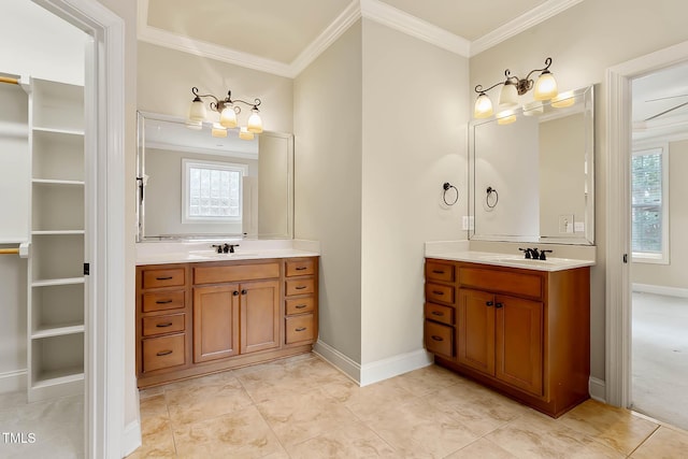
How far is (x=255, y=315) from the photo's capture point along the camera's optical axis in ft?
9.07

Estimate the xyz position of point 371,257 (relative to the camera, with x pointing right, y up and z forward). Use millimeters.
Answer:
(202, -206, 2553)

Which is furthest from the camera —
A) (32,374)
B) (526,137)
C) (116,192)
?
(526,137)

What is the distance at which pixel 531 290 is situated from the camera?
2.10m

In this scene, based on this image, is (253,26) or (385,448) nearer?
(385,448)

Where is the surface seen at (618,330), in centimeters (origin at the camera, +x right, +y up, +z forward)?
(170, -63, 215)

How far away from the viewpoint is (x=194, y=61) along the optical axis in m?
2.97

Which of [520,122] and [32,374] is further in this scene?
[520,122]

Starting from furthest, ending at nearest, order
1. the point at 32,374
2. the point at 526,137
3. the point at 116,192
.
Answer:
the point at 526,137, the point at 32,374, the point at 116,192

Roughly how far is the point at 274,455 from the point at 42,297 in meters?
1.97

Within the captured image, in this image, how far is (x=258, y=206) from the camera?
329 cm

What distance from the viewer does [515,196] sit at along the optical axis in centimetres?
280

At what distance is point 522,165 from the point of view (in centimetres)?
276

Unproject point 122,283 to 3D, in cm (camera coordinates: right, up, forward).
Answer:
(-105, -25, 164)

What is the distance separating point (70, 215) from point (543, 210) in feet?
11.2

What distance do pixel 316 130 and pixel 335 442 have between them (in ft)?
7.75

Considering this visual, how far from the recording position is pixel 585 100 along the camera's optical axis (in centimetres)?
230

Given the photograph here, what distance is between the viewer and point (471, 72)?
3.05 meters

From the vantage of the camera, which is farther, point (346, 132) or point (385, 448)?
point (346, 132)

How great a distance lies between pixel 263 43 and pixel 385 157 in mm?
1500

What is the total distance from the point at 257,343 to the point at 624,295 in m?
2.55

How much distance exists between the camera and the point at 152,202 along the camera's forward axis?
284cm

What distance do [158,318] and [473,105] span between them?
3.03 meters
